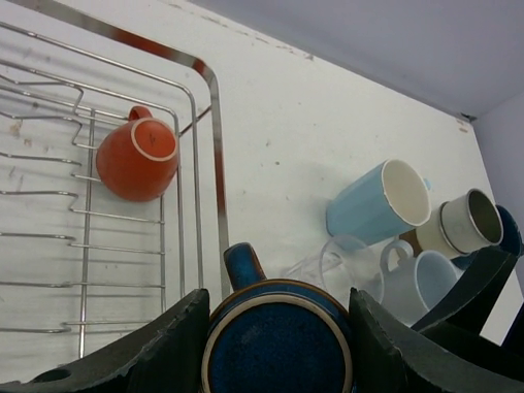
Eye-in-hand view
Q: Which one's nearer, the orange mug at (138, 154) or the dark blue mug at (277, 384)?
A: the dark blue mug
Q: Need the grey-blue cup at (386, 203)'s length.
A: 5.1 inches
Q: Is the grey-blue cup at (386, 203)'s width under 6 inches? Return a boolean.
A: true
